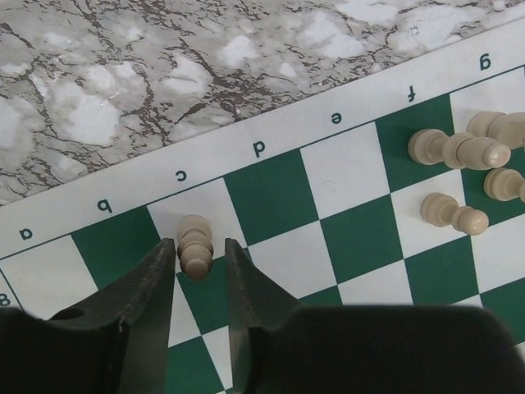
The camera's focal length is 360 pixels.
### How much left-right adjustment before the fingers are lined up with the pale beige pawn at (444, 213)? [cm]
Looks like 11.4 centimetres right.

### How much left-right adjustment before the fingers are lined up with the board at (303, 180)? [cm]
Looks like 4.8 centimetres right.

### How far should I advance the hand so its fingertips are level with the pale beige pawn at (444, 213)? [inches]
Something like 0.8 inches.

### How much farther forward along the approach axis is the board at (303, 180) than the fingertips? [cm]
3.2 centimetres along the approach axis.

